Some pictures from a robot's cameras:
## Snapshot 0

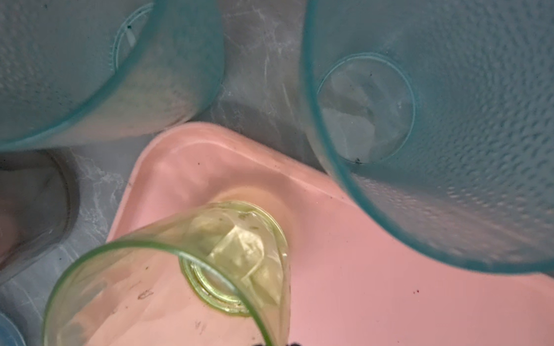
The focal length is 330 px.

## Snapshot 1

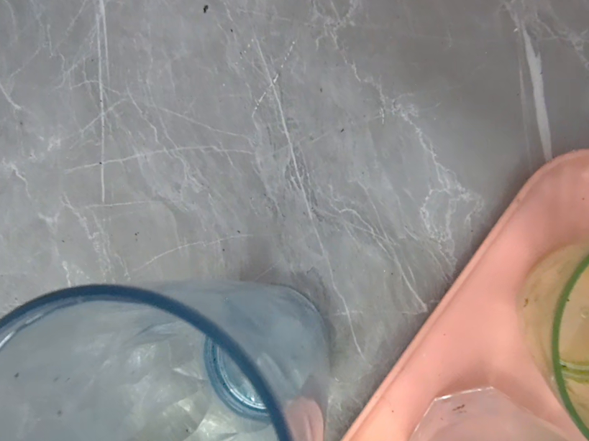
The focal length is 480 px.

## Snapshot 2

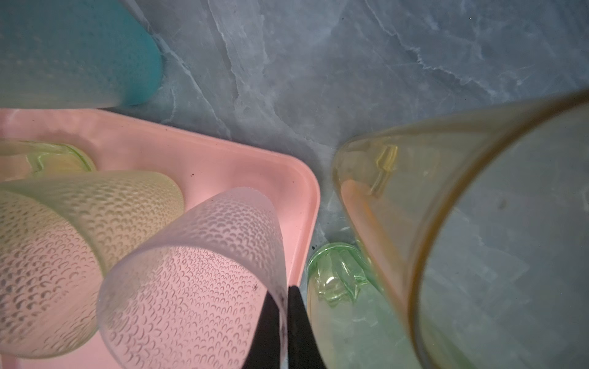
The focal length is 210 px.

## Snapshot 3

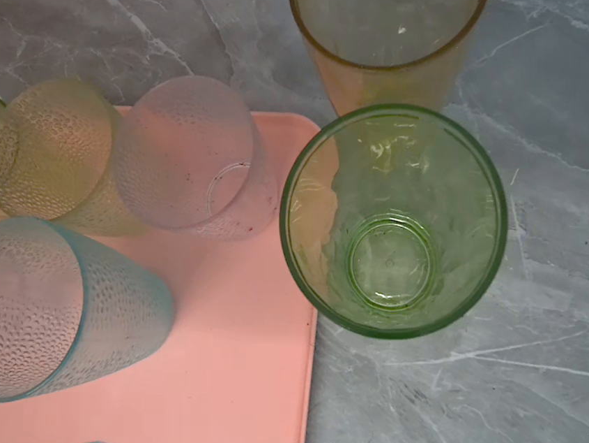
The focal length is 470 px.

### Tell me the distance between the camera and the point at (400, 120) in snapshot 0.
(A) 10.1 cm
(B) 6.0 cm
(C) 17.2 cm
(C) 17.2 cm

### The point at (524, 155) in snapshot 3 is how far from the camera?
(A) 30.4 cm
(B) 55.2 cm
(A) 30.4 cm

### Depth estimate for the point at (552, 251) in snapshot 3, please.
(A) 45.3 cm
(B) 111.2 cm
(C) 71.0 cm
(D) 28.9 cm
(D) 28.9 cm

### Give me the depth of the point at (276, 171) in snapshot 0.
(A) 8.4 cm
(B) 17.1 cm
(B) 17.1 cm

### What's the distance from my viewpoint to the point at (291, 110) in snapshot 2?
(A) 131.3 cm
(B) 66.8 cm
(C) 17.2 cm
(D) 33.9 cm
(C) 17.2 cm

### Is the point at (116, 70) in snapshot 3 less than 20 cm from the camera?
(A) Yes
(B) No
(B) No

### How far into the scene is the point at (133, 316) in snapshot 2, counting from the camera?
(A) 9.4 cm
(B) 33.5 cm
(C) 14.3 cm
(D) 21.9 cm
(A) 9.4 cm

